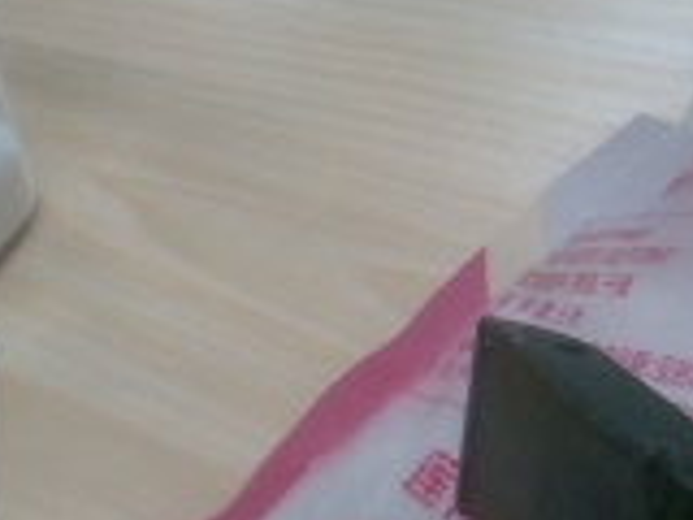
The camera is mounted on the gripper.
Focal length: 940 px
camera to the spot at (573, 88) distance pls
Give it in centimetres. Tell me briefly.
28.8 centimetres from the camera.
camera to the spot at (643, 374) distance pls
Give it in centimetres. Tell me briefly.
13.0 centimetres from the camera.
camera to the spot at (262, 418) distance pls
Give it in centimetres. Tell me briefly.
20.2 centimetres from the camera.
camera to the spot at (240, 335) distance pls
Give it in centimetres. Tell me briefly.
21.9 centimetres from the camera.
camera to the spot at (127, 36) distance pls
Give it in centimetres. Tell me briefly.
31.6 centimetres from the camera.
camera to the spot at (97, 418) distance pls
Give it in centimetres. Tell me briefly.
20.1 centimetres from the camera.
